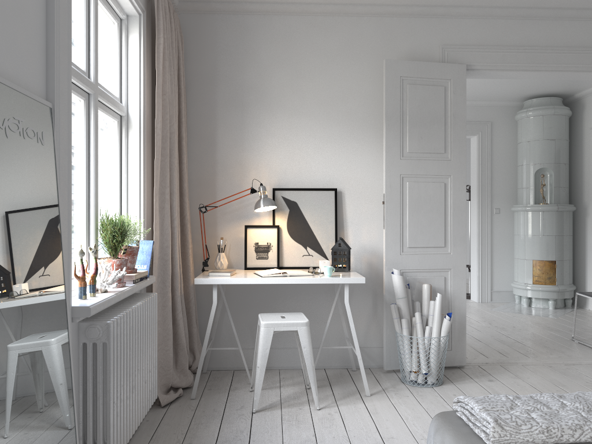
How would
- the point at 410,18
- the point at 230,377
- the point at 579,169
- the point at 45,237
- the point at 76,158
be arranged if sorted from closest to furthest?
the point at 45,237
the point at 76,158
the point at 230,377
the point at 410,18
the point at 579,169

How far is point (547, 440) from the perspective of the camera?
136 centimetres

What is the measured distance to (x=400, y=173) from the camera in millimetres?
3854

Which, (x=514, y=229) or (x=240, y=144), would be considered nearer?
(x=240, y=144)

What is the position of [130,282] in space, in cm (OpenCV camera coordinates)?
(-85, 32, 262)

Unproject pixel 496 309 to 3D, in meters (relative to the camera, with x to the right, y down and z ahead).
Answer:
(2.58, 1.14, 6.59)

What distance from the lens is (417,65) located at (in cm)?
388

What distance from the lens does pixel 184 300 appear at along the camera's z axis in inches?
143

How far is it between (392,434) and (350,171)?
1.96 m

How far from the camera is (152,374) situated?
278 centimetres

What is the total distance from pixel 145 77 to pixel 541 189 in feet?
17.7

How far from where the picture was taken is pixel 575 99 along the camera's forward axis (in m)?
6.80

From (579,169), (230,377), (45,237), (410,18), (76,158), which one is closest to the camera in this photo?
(45,237)

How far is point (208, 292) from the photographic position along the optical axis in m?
3.93

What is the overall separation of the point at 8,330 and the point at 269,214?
2651 mm

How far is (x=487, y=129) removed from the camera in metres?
7.10

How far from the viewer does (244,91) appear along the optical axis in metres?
3.94

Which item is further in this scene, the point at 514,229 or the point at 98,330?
the point at 514,229

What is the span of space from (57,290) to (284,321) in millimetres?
1639

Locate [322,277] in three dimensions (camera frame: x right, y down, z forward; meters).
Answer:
(0.17, 0.37, 3.29)

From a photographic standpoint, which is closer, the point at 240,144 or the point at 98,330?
the point at 98,330

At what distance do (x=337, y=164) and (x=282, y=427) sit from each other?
198cm

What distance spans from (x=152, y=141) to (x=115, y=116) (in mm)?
485
